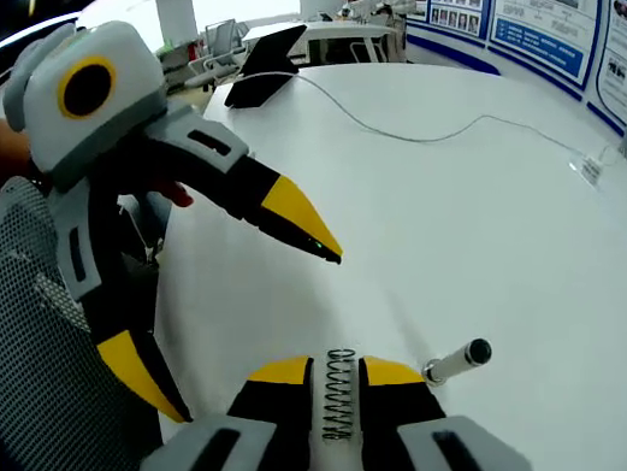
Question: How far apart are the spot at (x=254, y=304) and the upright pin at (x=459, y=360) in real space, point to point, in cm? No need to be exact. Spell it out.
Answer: Thirteen centimetres

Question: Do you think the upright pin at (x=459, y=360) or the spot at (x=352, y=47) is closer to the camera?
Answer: The upright pin at (x=459, y=360)

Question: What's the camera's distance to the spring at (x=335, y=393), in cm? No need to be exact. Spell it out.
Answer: Twelve centimetres

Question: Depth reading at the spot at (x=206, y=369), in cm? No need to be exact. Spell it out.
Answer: Fourteen centimetres

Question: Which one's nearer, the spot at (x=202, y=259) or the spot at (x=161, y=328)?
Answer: The spot at (x=161, y=328)

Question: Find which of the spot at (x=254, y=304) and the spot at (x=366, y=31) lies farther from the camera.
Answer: The spot at (x=366, y=31)

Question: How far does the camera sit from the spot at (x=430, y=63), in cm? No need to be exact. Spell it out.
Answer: Two hundred sixty-three centimetres

